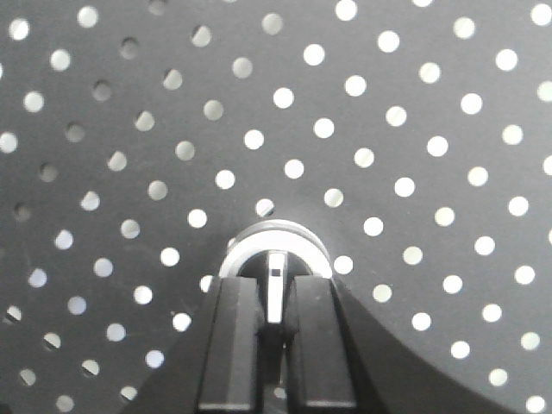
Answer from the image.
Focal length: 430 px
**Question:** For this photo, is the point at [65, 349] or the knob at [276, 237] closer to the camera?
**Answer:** In the depth comparison of the point at [65, 349] and the knob at [276, 237], the closer one is the knob at [276, 237].

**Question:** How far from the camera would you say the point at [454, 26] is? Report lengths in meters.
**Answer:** The camera sees the point at [454, 26] at a depth of 0.136 m.

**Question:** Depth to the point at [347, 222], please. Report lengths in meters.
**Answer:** In camera coordinates, the point at [347, 222] has a depth of 0.146 m.

